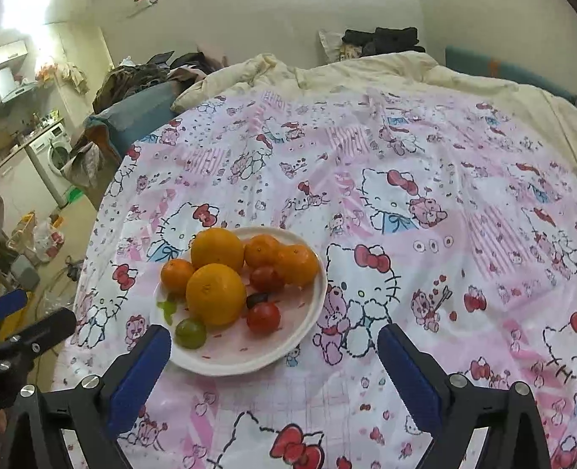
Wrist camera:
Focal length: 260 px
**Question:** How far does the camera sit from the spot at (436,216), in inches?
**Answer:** 11.9 in.

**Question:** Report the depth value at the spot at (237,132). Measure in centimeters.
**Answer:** 58.4 cm.

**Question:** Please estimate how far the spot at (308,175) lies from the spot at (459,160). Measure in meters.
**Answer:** 0.280 m.

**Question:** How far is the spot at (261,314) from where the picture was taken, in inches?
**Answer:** 9.3 in.

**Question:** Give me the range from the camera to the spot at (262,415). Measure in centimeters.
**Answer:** 18.0 cm.

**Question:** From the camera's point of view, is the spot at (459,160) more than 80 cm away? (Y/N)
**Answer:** N.

